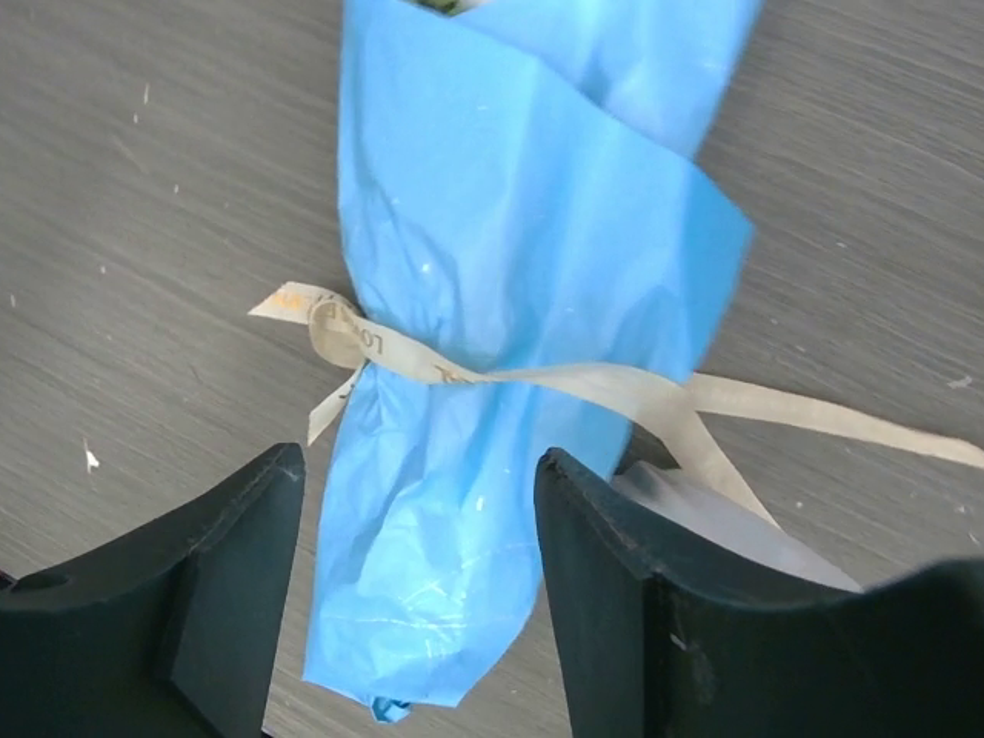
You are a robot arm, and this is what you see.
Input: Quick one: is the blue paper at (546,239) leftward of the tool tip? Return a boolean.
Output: false
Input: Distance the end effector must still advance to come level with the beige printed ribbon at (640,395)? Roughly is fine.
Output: ~0.10 metres
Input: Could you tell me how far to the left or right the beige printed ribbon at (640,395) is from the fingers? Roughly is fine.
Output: 0.10 metres right
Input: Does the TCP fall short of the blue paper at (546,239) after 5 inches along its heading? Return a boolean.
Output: true
